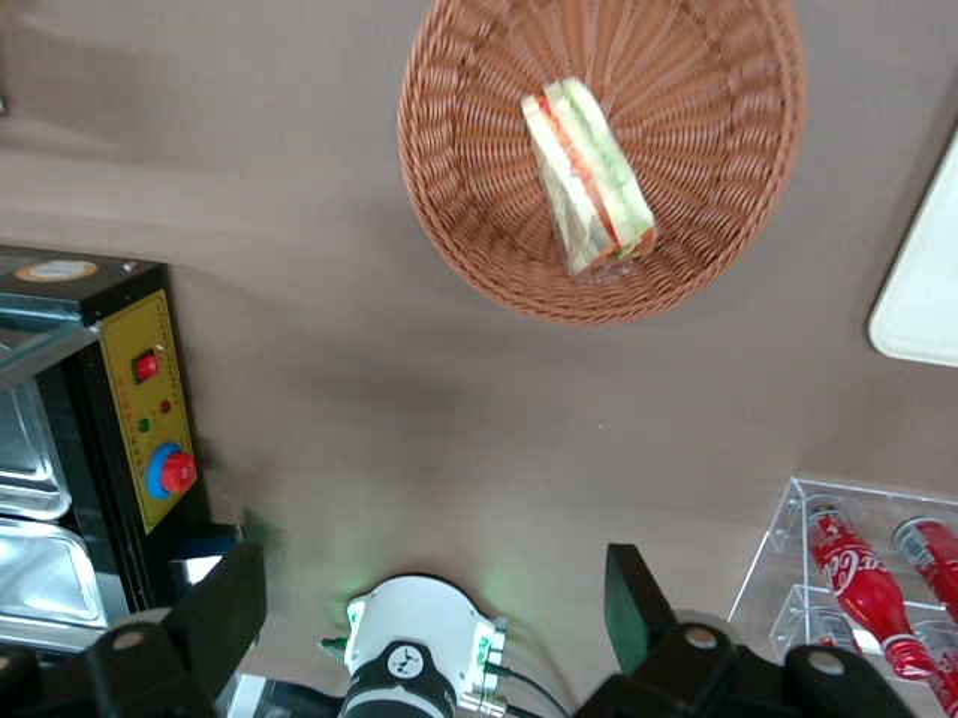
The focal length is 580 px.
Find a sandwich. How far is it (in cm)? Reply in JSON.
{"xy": [586, 183], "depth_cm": 40.4}
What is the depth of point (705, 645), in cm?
10.1
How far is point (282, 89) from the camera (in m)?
0.48
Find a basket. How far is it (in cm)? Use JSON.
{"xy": [494, 255], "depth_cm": 49.9}
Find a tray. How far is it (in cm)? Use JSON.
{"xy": [921, 308], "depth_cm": 50.6}
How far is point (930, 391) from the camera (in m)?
0.54
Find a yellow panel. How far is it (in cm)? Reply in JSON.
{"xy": [156, 434], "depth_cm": 57.1}
